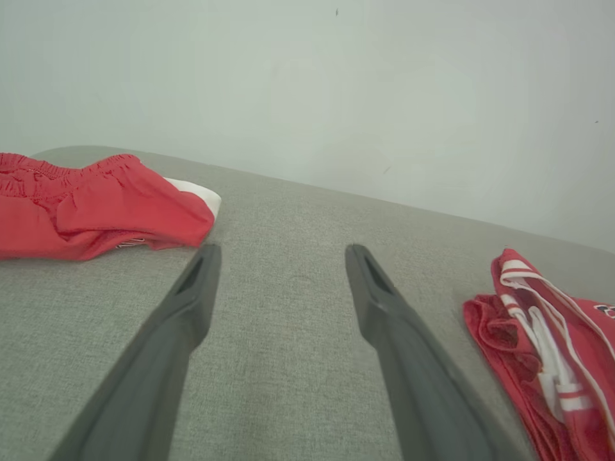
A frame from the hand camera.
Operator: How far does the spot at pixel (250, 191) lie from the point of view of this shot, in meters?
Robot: I'd say 0.39 meters.
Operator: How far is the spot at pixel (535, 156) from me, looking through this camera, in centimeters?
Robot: It's roughly 69 centimeters from the lens.
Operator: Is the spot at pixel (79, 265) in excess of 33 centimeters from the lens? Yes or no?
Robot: no
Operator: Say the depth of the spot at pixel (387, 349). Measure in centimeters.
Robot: Estimated at 8 centimeters.
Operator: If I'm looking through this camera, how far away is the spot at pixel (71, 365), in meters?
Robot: 0.16 meters.
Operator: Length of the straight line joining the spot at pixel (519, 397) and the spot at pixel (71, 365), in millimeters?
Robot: Just about 294 millimeters.
